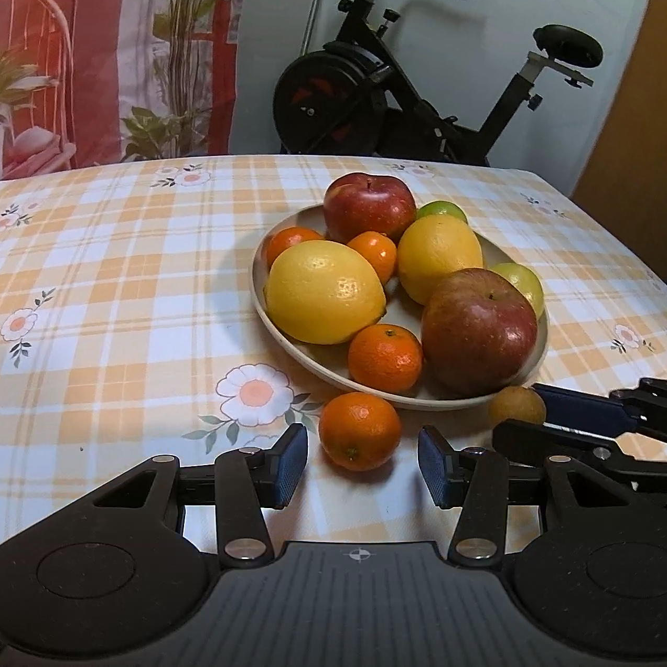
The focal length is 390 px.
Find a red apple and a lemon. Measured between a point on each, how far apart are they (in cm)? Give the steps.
Red apple: at (477, 322), depth ≈ 17.5 cm
Lemon: at (323, 291), depth ≈ 18.8 cm
Gap in the image plane ≈ 7.4 cm
Depth gap = 18.8 - 17.5 = 1.3 cm
Straight-line distance = √(gap in the image plane² + depth gap²) = √(7.4² + 1.3²) = 7.5 cm
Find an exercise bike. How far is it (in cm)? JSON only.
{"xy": [332, 107], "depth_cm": 116.7}
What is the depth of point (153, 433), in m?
0.166
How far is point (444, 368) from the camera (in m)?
0.189
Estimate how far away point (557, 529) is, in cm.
6.1
